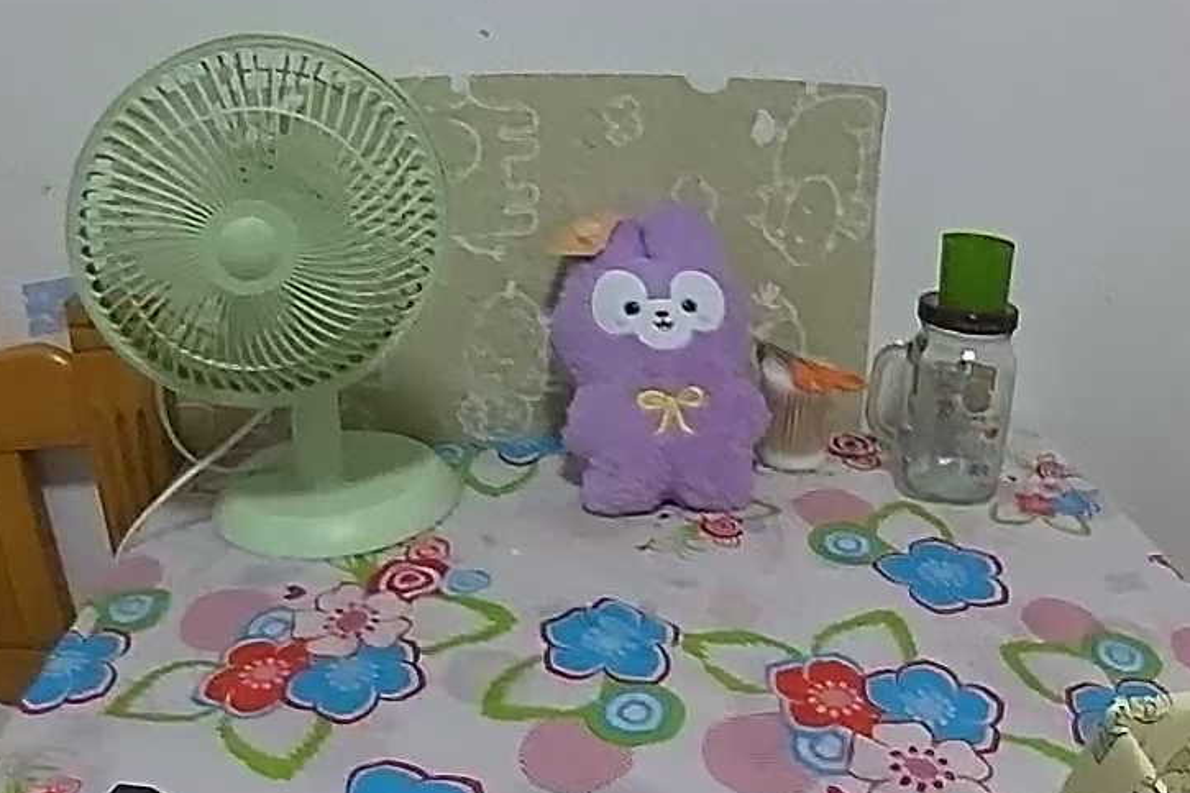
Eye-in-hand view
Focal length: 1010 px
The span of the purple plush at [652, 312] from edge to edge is 13.0 cm.
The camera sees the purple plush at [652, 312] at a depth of 68.3 cm.
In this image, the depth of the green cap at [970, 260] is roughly 64.3 cm.
